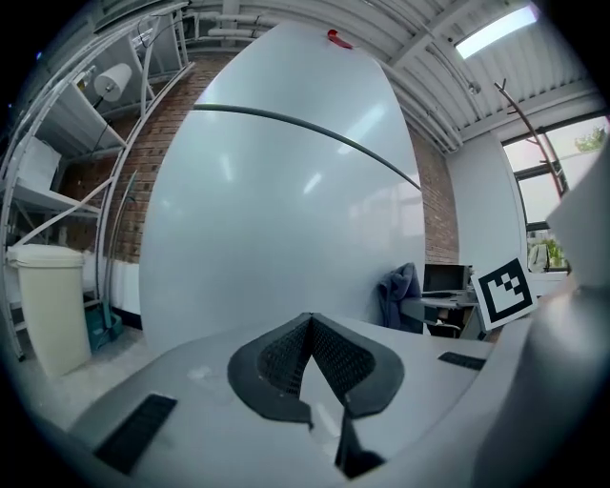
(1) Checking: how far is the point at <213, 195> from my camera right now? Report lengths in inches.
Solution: 5.6
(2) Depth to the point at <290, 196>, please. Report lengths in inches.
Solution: 6.8
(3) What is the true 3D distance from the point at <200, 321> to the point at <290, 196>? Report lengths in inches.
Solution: 7.2
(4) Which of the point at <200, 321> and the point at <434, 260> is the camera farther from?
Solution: point at <434, 260>
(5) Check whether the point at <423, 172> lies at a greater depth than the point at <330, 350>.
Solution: yes
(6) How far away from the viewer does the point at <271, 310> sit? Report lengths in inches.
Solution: 6.3
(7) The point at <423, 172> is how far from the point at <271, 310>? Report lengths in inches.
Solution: 86.8
